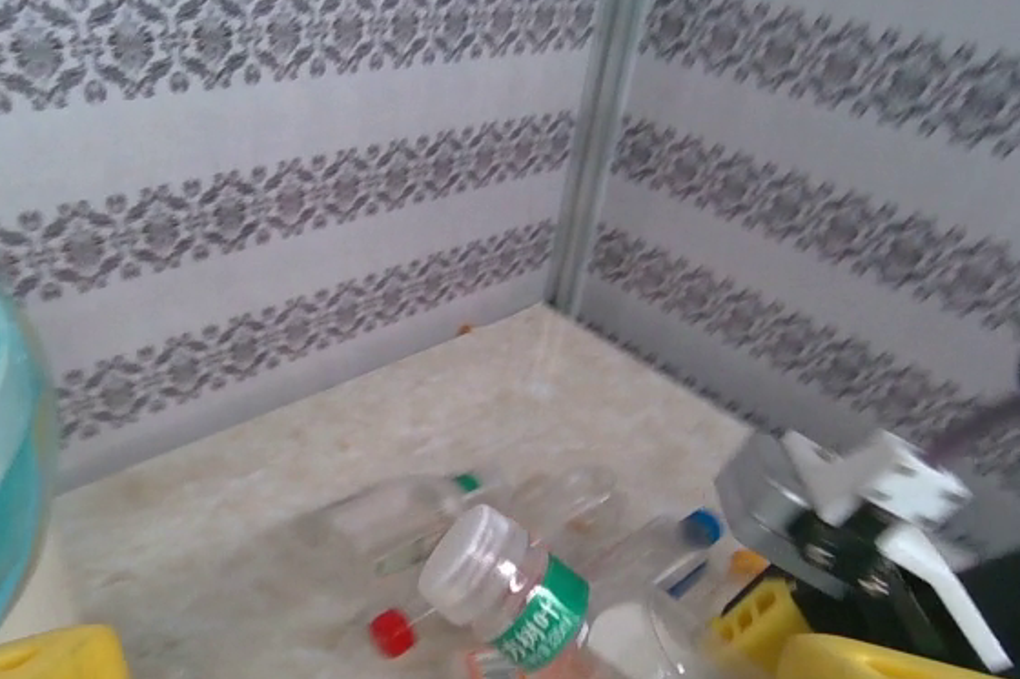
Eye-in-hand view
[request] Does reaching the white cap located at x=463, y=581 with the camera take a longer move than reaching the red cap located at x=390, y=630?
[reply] no
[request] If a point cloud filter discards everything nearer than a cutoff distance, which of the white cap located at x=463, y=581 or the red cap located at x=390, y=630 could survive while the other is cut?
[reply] the red cap
